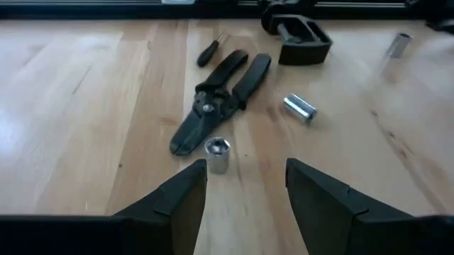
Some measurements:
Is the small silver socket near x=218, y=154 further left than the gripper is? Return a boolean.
true
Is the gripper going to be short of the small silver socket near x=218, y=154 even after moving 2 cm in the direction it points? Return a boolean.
true
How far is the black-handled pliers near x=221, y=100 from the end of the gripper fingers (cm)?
10.8
